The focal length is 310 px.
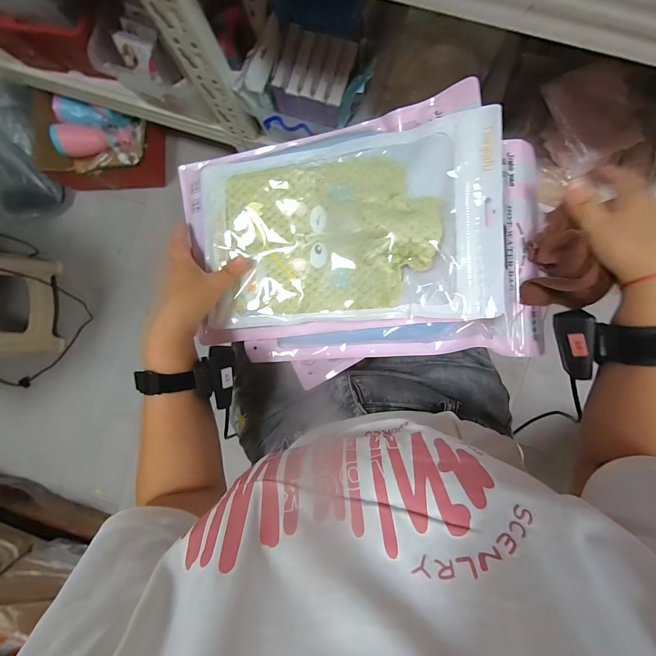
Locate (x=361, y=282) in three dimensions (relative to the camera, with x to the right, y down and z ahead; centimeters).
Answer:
(3.8, -5.3, 35.7)

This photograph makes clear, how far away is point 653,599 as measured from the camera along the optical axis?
0.447 ft

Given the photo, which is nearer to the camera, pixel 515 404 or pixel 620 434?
pixel 620 434

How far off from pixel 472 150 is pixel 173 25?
19.18 inches

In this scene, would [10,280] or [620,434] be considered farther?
[10,280]

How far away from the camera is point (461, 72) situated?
0.656 meters

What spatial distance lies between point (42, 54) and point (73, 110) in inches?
8.14

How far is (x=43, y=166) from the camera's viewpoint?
0.902 metres

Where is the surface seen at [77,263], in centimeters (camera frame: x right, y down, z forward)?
(-81.9, -21.0, 101.9)

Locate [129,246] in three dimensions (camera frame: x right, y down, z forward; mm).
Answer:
(-627, -258, 985)

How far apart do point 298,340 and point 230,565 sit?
27.4 cm

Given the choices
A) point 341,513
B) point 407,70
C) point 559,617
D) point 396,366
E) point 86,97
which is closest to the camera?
point 559,617

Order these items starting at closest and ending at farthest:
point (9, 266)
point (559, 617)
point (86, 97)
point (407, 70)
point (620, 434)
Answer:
point (559, 617), point (620, 434), point (407, 70), point (86, 97), point (9, 266)

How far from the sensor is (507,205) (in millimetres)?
356

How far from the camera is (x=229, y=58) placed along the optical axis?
0.577 m

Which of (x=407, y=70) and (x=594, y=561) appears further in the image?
(x=407, y=70)

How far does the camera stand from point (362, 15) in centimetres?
57.4

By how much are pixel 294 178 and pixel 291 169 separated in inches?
0.46

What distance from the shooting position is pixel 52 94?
876 millimetres

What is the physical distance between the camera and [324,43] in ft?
1.785

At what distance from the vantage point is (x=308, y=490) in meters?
0.211

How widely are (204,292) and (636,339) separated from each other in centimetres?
43.9

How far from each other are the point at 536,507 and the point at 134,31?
0.974 meters
